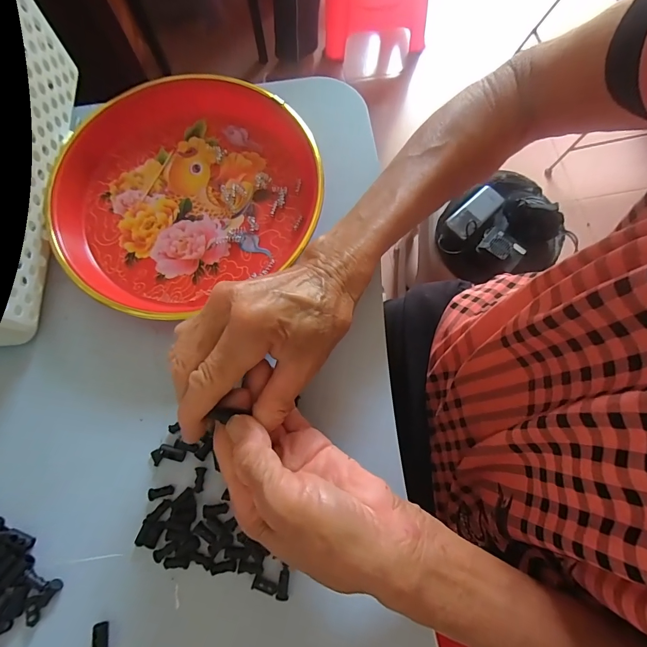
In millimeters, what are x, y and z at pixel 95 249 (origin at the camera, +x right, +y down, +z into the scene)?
(-194, -63, 310)

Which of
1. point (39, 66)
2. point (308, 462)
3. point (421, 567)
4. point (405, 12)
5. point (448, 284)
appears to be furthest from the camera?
point (405, 12)

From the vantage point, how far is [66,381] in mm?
290

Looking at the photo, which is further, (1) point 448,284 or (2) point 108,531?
(1) point 448,284

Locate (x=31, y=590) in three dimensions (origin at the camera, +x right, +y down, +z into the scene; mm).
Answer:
(-193, 176, 242)

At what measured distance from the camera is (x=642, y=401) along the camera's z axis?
0.17m

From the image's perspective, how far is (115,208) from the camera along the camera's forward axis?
32.1 cm

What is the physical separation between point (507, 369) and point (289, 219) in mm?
221

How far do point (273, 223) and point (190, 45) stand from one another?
147.2cm

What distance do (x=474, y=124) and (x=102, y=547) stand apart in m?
0.39

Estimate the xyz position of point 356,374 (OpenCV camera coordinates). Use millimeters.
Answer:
(25, 39, 279)

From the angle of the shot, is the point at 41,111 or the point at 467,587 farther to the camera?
the point at 41,111

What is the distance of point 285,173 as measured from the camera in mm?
326

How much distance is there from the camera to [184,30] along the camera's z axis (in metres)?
1.32

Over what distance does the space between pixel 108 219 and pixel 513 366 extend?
1.184 feet

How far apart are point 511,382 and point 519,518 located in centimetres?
9.9

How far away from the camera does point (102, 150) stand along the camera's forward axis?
33.1 cm

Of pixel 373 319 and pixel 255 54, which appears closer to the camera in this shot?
pixel 373 319

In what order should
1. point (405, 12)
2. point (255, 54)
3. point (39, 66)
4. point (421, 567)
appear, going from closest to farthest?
point (421, 567), point (39, 66), point (405, 12), point (255, 54)

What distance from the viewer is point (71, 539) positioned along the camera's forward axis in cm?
25.3

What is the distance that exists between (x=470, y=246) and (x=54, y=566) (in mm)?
721

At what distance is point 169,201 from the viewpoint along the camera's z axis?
321 millimetres

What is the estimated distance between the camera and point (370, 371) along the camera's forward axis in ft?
0.92
